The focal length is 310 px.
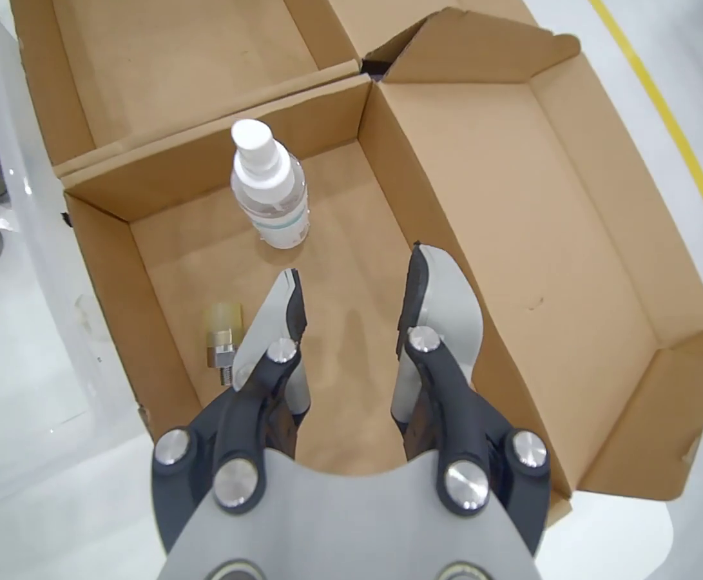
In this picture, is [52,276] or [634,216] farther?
[634,216]

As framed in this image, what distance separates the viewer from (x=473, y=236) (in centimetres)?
20.3

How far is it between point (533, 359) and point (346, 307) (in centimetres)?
14.2

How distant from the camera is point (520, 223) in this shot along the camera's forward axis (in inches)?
9.01

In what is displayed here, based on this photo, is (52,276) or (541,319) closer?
(541,319)

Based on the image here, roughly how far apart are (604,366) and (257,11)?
1.436ft

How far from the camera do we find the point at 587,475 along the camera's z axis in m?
0.20

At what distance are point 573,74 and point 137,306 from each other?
44.0cm

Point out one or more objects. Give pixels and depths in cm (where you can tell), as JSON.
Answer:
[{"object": "small clear spray bottle", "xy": [271, 186]}, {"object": "small brass fitting", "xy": [220, 339], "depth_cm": 24.5}]

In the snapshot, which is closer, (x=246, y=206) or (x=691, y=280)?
(x=246, y=206)

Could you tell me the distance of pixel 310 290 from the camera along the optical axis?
0.832ft

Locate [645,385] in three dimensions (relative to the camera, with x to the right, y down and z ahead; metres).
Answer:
(0.263, 0.087, 0.250)

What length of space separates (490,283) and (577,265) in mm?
115

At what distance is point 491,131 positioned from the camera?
0.792 ft

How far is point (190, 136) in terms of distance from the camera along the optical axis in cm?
19.2

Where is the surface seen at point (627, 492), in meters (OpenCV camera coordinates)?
(0.175, 0.130, 0.179)

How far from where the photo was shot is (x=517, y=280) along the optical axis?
21.2 centimetres

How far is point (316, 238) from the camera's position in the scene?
10.12 inches
